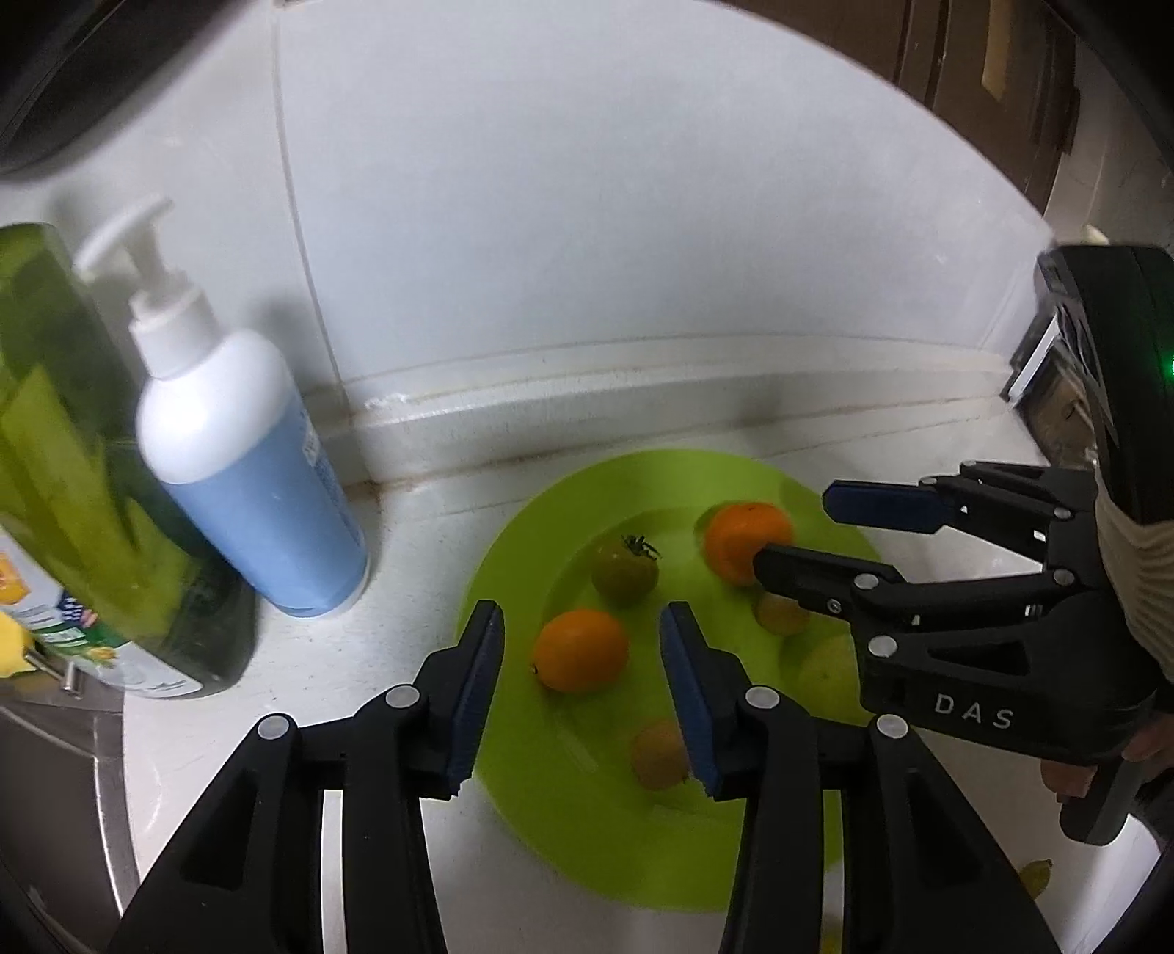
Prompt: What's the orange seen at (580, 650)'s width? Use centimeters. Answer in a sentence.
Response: Measured across, the orange seen at (580, 650) comes to 4 centimeters.

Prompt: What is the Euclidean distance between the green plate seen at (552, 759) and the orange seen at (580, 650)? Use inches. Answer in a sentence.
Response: The distance separating the green plate seen at (552, 759) and the orange seen at (580, 650) is roughly 2 inches.

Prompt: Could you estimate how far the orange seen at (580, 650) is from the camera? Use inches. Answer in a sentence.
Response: Along the camera's viewing axis, the orange seen at (580, 650) is 6 inches out.

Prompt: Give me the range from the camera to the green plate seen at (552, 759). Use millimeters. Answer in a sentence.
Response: The estimated depth of the green plate seen at (552, 759) from the camera is 150 millimeters.

